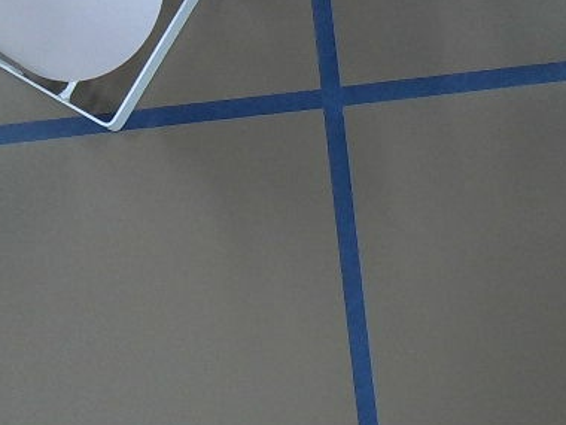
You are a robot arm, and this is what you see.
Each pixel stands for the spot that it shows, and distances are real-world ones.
(1) How far apart, point to point, are the spot at column 221, row 409 and the spot at column 542, row 176?
Solution: Just about 20.3 cm.
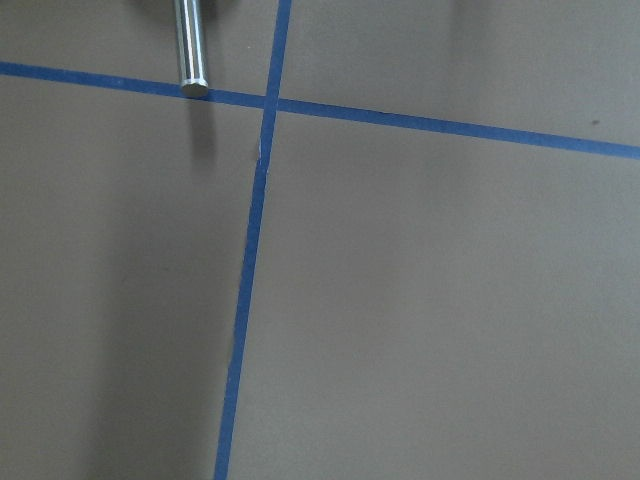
(2) How far apart, point to point, are the spot at column 67, row 71 and the spot at column 557, row 415?
Solution: Just about 46.4 cm.
